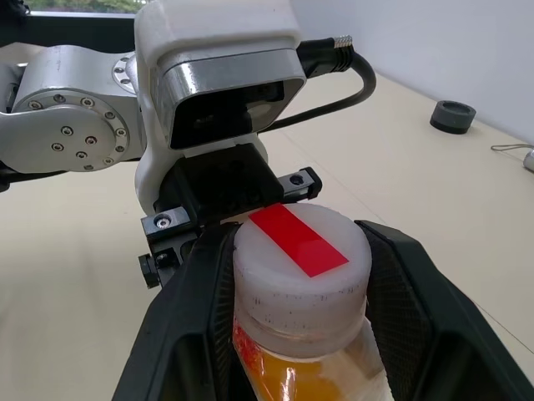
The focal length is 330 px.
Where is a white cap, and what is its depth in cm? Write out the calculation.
Location: (299, 315)
Opposite edges: (235, 281), (367, 281)
Size in pixels = 367 - 235 = 132 px
Physical size ~ 3.3 cm
Distance = focal length * physical size / size in pixels = 330 * 3.3 / 132 = 8.2 cm
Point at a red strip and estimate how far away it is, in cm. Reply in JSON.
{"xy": [315, 256], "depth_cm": 8.3}
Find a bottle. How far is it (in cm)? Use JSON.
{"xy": [304, 344], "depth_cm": 8.2}
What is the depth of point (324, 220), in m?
0.10
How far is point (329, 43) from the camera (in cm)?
12.4
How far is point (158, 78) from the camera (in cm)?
9.2
